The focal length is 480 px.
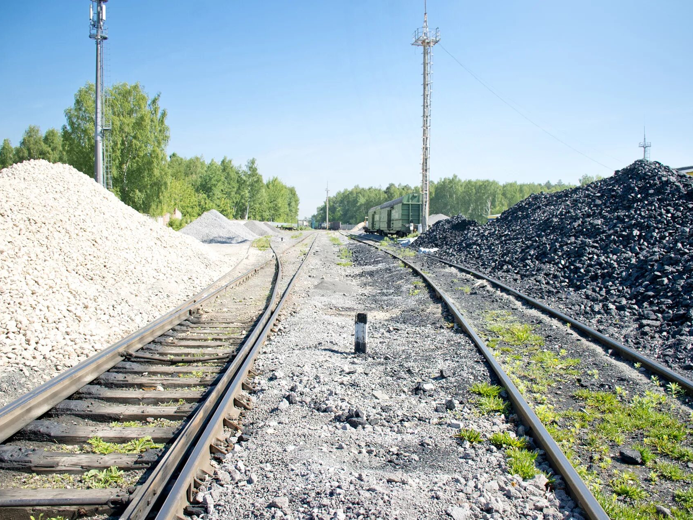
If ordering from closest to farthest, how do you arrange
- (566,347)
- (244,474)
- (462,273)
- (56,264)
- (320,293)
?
(244,474) → (566,347) → (56,264) → (320,293) → (462,273)

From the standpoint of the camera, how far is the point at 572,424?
4.35m

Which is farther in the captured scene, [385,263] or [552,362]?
[385,263]

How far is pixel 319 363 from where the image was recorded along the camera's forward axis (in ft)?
19.8

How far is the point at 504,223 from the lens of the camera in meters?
21.9

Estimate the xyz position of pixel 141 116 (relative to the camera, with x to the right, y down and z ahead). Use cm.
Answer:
(-1630, -1145, 3826)

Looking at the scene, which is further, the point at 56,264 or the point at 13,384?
the point at 56,264

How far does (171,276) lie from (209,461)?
9.71m

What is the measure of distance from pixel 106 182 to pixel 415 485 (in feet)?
125

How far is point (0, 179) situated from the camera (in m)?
11.1

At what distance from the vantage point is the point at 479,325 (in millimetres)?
8290

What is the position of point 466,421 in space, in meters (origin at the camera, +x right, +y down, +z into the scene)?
(1.09, 1.46, 4.35)

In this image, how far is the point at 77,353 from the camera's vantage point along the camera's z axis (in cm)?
646

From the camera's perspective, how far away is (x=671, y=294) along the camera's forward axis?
870 cm

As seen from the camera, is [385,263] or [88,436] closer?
[88,436]

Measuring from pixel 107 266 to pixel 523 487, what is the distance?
32.1ft

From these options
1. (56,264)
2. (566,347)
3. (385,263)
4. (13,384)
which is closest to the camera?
(13,384)

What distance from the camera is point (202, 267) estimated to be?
593 inches

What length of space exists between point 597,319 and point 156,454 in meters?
7.68

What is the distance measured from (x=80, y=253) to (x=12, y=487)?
26.0ft

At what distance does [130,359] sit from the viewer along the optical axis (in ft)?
19.5

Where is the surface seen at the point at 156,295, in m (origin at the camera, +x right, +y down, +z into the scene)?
(-4.12, 0.78, 10.44)

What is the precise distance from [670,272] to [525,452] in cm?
788
